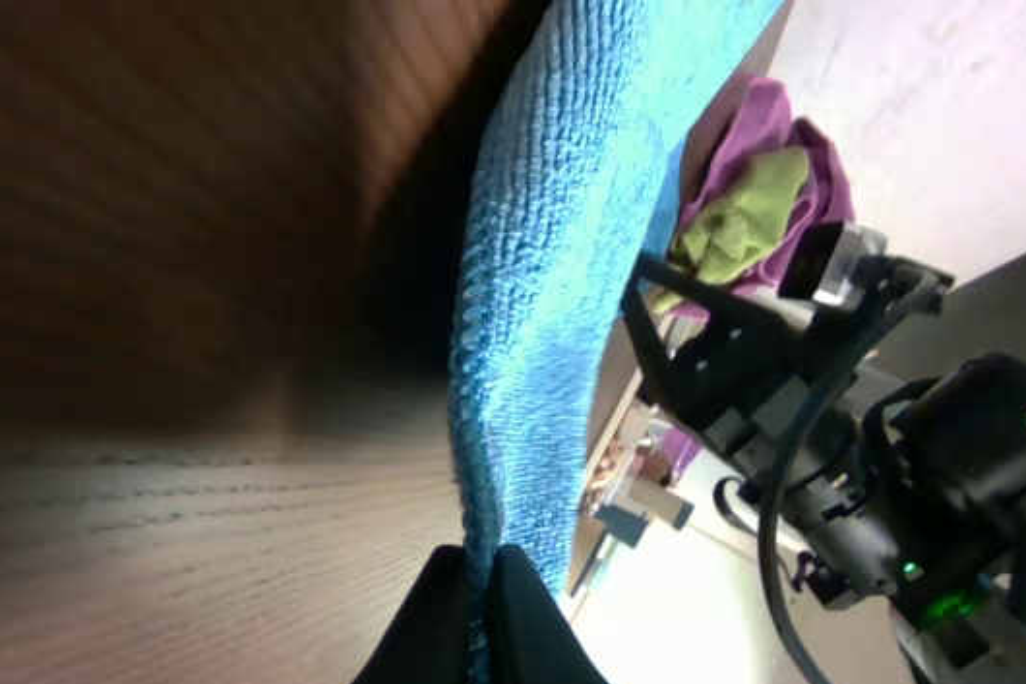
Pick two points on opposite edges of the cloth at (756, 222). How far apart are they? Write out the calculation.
Physical span ≈ 5.9 cm
Opposite edges: (724, 193), (778, 243)
Span in the image = √((778 − 724)² + (243 − 193)²) = 74 px
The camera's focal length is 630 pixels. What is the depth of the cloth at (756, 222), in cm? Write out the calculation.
Depth = focal length × physical span / span in the image = 630 × 5.9 / 74 = 50.2 cm
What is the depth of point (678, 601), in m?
3.03
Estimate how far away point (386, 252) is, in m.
0.11
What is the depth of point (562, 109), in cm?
11.4
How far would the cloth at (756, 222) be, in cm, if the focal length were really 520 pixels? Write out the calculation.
Depth = focal length × physical span / span in the image = 520 × 5.9 / 74 = 41.5 cm
